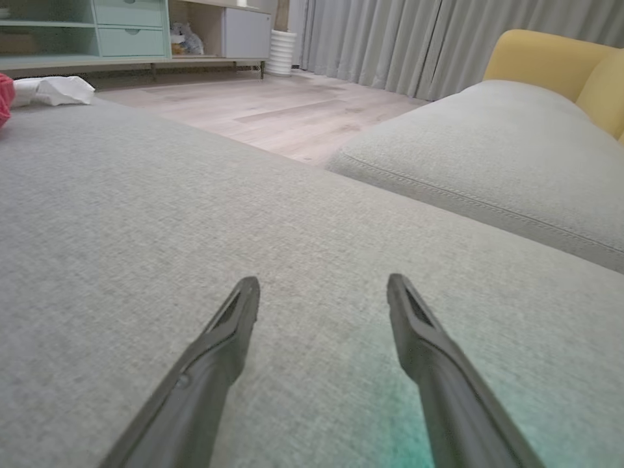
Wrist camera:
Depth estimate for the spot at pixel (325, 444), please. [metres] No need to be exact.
0.09
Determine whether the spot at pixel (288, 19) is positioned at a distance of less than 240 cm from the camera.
Nope.
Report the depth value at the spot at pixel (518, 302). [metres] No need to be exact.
0.15
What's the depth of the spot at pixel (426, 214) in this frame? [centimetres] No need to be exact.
23
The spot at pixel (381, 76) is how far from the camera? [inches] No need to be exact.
134
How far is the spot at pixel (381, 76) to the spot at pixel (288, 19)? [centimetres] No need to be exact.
105
